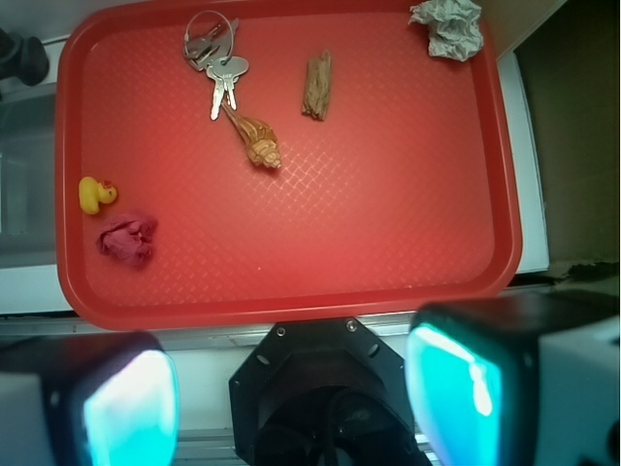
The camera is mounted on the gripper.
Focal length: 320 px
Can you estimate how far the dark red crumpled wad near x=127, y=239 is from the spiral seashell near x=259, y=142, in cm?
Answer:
about 14.0 cm
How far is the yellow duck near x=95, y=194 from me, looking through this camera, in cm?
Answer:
about 26.8 cm
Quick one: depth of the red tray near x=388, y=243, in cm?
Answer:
about 28.0 cm
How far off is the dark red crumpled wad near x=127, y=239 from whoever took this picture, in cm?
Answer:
about 27.0 cm
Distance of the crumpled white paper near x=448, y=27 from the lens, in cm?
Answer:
about 26.8 cm
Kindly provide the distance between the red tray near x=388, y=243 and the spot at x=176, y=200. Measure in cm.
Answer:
about 19.1 cm
